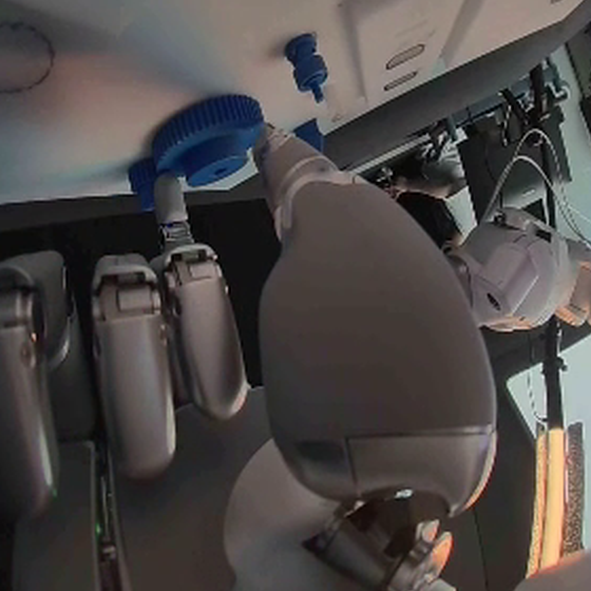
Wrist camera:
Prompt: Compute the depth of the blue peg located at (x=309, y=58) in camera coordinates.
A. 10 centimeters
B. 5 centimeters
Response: A

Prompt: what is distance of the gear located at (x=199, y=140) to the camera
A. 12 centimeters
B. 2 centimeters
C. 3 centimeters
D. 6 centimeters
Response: A

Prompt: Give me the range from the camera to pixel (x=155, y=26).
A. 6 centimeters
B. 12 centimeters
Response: A

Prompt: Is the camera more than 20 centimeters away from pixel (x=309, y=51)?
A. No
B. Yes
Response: A

